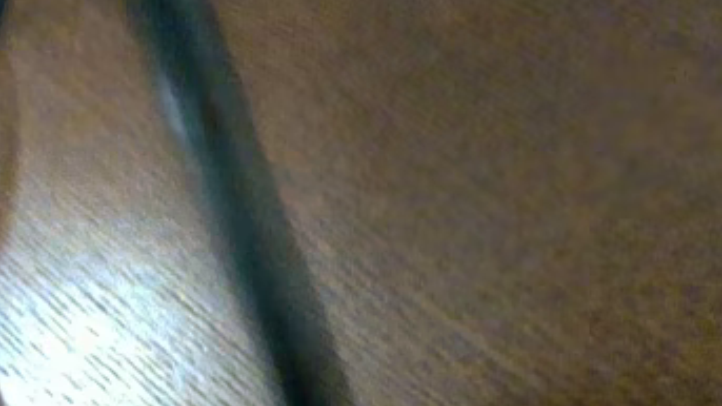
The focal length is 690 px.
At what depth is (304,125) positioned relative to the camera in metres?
0.123

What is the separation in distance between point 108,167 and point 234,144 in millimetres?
33

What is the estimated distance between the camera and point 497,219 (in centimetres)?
10.7

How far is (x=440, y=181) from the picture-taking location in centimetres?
11.1

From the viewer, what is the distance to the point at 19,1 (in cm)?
16.0

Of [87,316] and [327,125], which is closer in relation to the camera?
[327,125]

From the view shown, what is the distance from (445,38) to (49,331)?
104 mm

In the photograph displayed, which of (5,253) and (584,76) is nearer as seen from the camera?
(584,76)

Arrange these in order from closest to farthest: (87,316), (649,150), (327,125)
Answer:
1. (649,150)
2. (327,125)
3. (87,316)

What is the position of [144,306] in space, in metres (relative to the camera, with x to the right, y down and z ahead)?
(-0.044, 0.021, 0.135)

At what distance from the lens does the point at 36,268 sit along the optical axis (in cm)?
14.9

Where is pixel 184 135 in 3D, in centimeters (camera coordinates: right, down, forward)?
(-3.5, -1.3, 13.5)

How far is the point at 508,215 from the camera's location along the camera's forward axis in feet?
0.348

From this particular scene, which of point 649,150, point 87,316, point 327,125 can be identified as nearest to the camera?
point 649,150

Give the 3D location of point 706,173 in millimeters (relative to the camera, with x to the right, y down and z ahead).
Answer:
(46, -4, 95)

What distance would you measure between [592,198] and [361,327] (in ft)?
0.137

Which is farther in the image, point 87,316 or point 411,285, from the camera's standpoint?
point 87,316

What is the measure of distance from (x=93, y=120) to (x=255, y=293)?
5.6cm

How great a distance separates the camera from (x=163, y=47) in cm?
13.9

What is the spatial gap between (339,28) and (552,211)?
49 millimetres

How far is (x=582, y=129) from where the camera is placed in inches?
4.06

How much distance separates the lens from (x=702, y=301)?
0.094m
